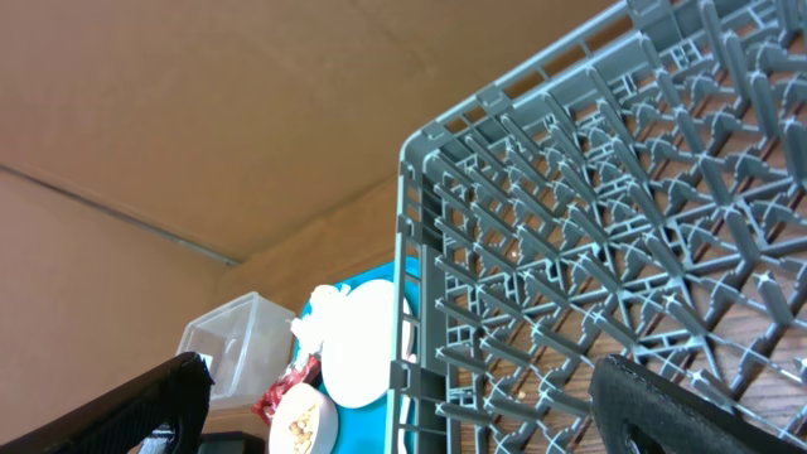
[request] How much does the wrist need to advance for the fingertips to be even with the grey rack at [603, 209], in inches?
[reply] About 13.1 in, forward only.
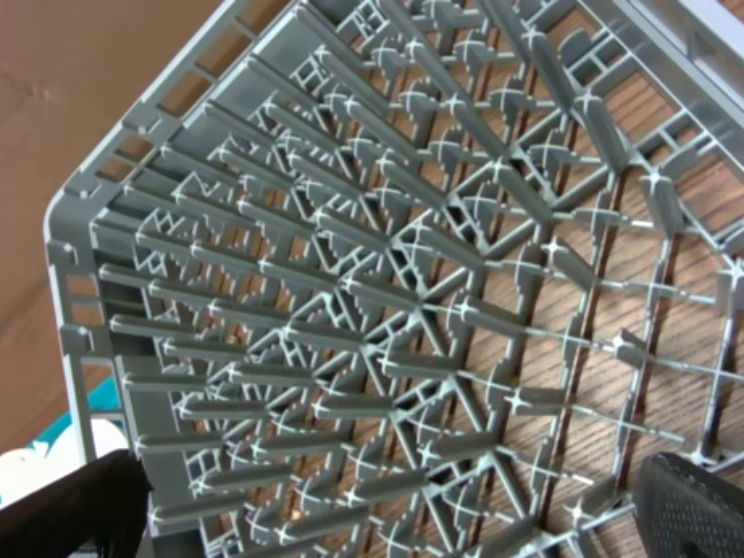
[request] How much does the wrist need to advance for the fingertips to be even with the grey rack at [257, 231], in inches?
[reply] About 14.6 in, forward only.
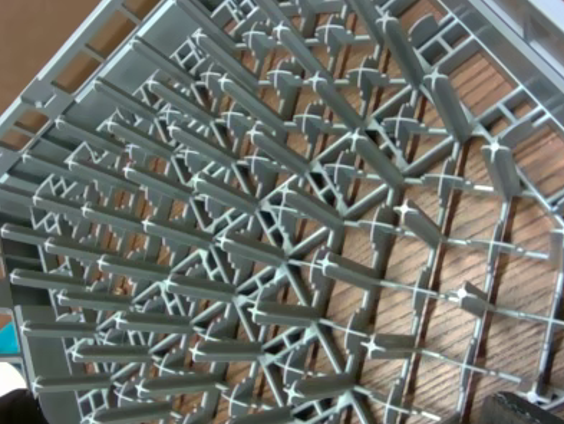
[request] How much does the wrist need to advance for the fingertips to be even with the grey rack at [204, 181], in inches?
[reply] About 10.3 in, forward only.
